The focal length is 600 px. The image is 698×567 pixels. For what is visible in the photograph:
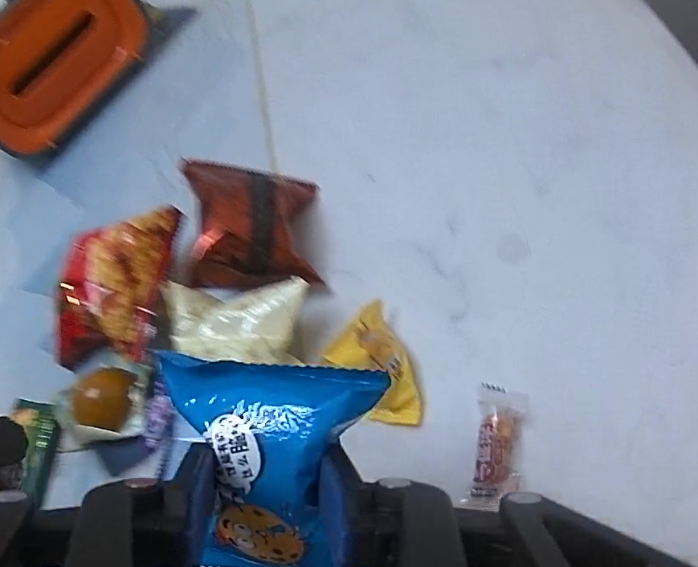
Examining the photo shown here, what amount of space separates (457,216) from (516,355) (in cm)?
9.4

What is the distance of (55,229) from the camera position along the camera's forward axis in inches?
18.05

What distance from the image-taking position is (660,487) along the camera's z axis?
0.246m

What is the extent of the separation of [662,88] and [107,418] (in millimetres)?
418

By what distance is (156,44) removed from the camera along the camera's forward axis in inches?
21.82

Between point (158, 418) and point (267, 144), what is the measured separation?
213 millimetres

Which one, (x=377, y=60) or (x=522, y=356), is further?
(x=377, y=60)

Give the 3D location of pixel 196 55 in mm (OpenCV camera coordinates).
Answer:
(-137, -216, 519)

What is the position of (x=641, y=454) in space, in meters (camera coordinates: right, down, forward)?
(0.144, 0.079, 0.257)

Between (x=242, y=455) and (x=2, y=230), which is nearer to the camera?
(x=242, y=455)

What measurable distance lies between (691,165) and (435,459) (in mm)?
234

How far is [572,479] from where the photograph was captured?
0.262m

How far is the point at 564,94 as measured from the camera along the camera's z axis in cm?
37.3

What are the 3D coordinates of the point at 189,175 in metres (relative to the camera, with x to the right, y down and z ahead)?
(-0.098, -0.068, 0.360)

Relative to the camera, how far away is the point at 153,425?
333mm

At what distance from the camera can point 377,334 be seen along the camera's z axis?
301 mm

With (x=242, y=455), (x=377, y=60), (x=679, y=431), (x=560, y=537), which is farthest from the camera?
(x=377, y=60)

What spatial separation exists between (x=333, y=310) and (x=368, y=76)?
19.4 cm

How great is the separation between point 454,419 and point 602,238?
13.2cm

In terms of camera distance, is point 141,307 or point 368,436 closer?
point 368,436

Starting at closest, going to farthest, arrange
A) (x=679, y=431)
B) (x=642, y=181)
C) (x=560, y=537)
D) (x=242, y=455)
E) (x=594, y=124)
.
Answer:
(x=560, y=537) → (x=242, y=455) → (x=679, y=431) → (x=642, y=181) → (x=594, y=124)

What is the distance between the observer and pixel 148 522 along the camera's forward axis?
9.0 cm

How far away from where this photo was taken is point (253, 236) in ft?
1.052
